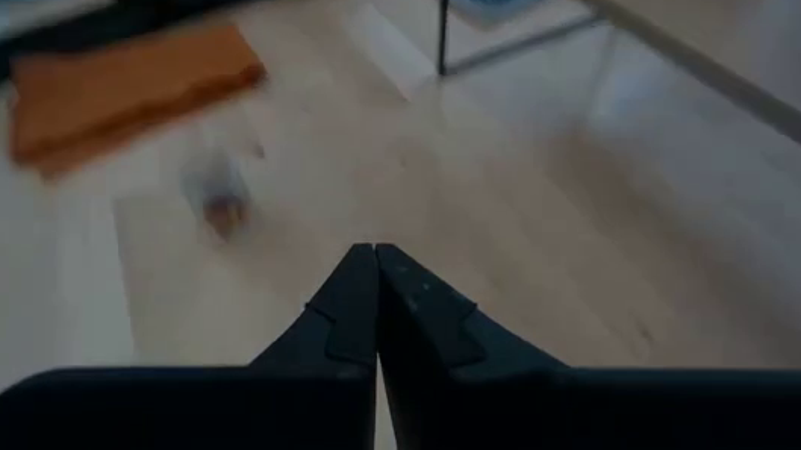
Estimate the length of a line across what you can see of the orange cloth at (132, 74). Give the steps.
Actual span ≈ 23.2 cm
Edge pixels: (11, 129), (235, 28)
Apparent span = sqrt((235 - 11)^2 + (129 - 28)^2) = 246 px
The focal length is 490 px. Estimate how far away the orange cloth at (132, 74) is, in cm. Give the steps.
Depth = focal length * actual span / apparent span = 490 * 23.2 / 246 = 46.2 cm
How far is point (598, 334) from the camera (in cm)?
27.8
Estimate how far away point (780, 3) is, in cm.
21.8
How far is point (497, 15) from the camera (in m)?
0.491
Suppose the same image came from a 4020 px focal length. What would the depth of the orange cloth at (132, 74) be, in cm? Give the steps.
Depth = focal length * actual span / apparent span = 4020 * 23.2 / 246 = 379.1 cm
